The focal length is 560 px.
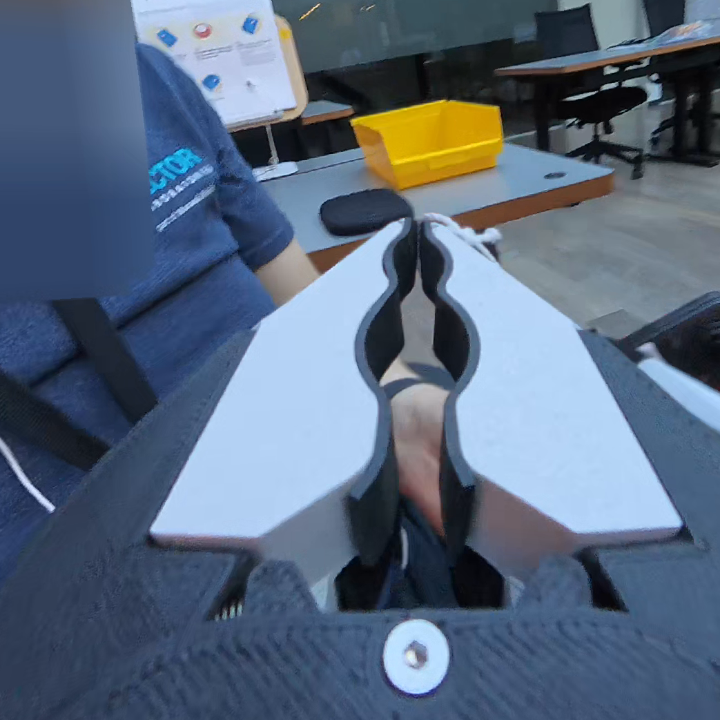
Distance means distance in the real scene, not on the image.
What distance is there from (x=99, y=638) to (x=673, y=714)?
0.054 metres

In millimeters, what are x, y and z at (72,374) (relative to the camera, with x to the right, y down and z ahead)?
(-122, 2, 265)

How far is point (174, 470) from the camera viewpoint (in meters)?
0.078

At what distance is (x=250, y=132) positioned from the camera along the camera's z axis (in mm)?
2141

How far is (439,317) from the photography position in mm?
106

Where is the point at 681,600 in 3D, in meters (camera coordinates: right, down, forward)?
(0.034, 0.024, 0.059)

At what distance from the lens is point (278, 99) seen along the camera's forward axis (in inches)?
46.05

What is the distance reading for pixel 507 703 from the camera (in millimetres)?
51

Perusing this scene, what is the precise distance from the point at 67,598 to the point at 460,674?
42mm

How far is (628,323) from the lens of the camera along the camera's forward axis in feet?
5.875

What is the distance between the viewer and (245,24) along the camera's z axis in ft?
3.739

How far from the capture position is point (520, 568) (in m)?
0.074

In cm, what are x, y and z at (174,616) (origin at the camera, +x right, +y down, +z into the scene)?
(-1.8, 2.5, 6.5)

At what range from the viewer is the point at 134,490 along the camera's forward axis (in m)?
0.077
